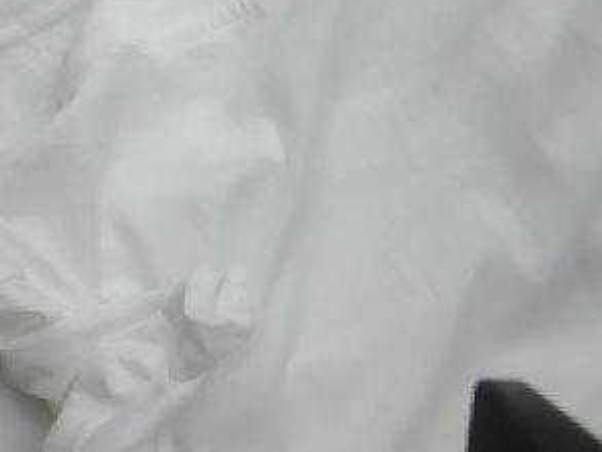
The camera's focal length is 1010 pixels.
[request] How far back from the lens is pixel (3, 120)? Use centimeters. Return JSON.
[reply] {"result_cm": 37.0}
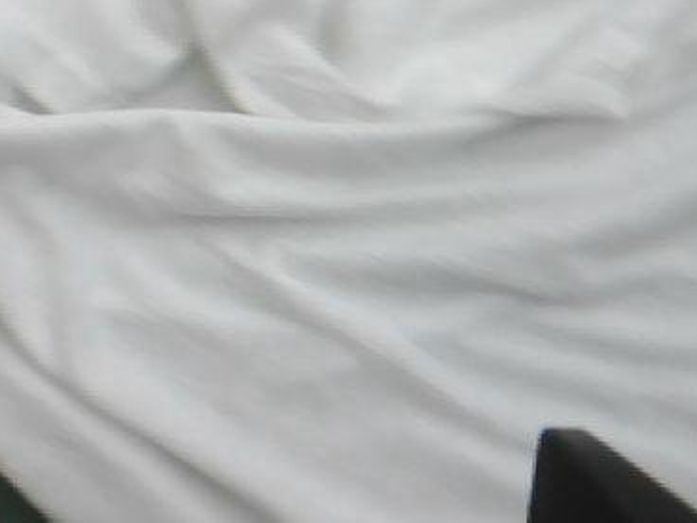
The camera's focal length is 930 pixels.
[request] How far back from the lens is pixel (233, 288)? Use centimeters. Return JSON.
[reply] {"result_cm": 33.8}
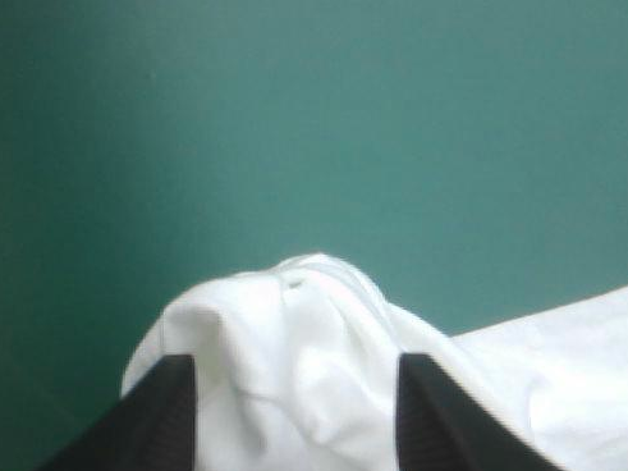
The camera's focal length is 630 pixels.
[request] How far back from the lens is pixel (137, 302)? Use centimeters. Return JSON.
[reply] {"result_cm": 22.1}
